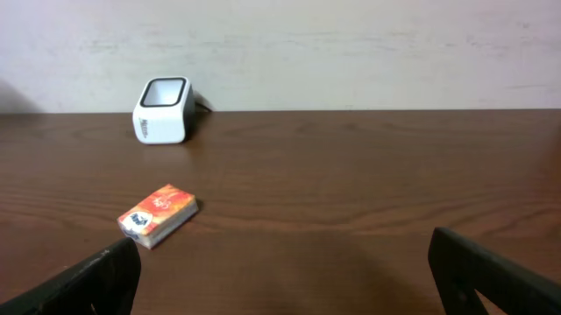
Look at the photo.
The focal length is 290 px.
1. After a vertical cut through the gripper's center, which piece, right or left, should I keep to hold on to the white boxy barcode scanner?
left
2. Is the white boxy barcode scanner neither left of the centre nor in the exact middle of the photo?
no
